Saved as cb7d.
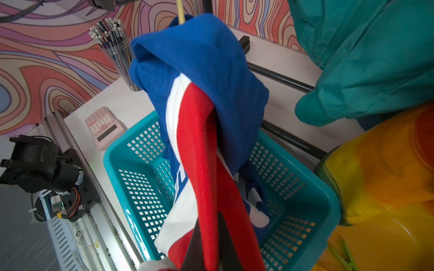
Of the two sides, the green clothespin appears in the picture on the right.
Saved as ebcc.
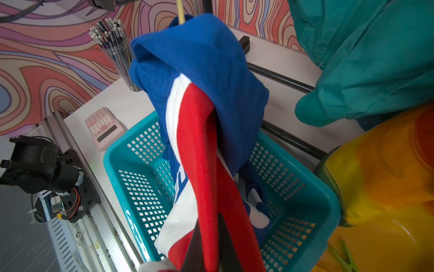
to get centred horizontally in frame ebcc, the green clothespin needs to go left.
